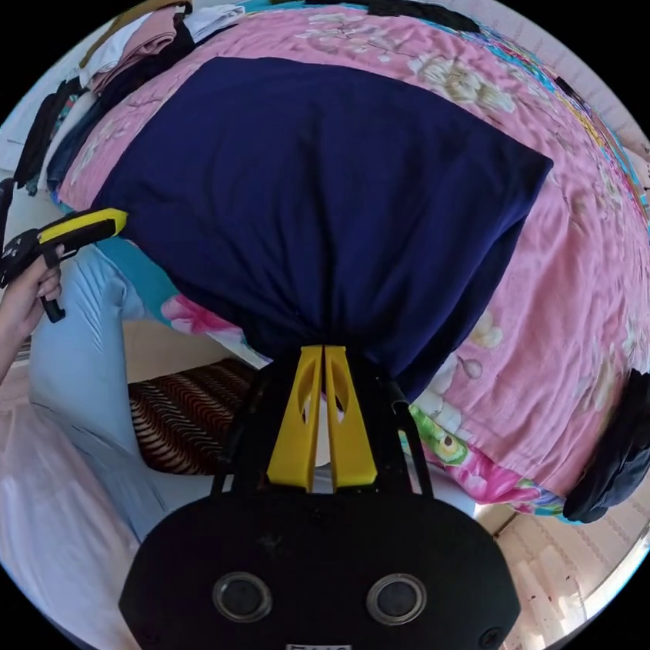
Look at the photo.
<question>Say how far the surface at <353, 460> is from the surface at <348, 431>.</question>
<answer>1.2 centimeters.</answer>
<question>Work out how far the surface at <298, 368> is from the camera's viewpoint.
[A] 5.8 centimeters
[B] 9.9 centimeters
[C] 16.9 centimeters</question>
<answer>B</answer>
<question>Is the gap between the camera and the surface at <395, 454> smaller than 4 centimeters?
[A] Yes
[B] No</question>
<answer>B</answer>
